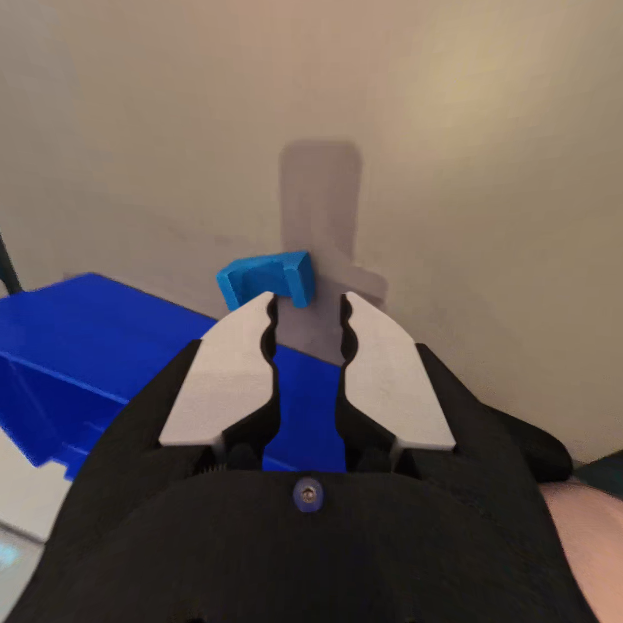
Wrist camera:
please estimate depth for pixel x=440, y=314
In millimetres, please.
187 millimetres.
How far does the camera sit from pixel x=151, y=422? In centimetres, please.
It's 6.6 centimetres away.
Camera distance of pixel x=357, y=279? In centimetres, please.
Pixel x=357, y=279 sits about 18.7 centimetres away.
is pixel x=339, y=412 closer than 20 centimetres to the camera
yes
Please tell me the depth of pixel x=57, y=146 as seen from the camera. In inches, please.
The camera is 7.3 inches from pixel x=57, y=146.
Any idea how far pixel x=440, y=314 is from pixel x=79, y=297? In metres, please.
About 0.282 metres.
